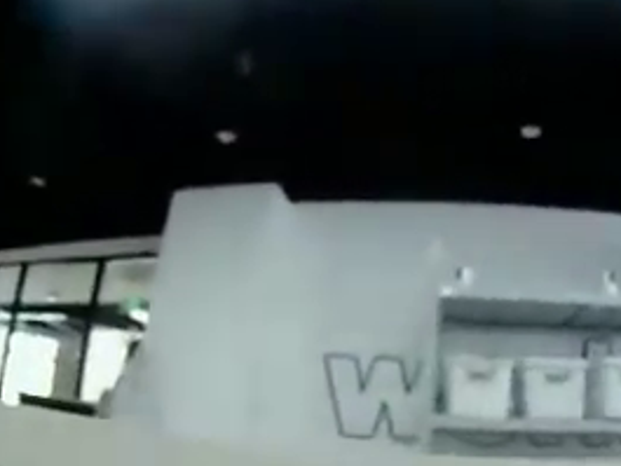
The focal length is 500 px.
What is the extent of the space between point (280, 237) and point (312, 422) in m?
1.10

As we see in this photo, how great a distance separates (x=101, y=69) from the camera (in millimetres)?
2297

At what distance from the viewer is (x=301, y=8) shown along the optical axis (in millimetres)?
1912

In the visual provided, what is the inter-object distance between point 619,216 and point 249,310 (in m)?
2.25

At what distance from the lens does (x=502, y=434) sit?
185.8cm

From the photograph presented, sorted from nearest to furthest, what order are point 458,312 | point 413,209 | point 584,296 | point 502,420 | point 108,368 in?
1. point 502,420
2. point 584,296
3. point 458,312
4. point 413,209
5. point 108,368

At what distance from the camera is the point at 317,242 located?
2967 mm

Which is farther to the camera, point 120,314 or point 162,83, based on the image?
point 120,314

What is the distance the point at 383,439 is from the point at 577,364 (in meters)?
1.08

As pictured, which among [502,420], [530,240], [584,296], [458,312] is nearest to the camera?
[502,420]

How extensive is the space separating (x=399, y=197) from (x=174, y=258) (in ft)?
4.61

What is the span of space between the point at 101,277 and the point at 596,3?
380.3 centimetres

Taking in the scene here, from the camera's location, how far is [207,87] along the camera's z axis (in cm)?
238.7

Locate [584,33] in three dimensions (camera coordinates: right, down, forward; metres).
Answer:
(1.062, -0.888, 1.718)

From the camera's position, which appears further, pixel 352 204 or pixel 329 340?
pixel 352 204

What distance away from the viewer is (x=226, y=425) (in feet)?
8.18

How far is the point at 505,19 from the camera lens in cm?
177.8

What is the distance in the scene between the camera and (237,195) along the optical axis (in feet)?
10.16

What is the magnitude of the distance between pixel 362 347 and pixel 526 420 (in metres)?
1.05

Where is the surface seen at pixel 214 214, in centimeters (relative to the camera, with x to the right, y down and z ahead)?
(-59.7, -13.0, 306.9)

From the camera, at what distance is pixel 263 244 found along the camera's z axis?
2.90m

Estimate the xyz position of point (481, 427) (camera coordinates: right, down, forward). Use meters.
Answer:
(0.670, 0.758, 1.765)
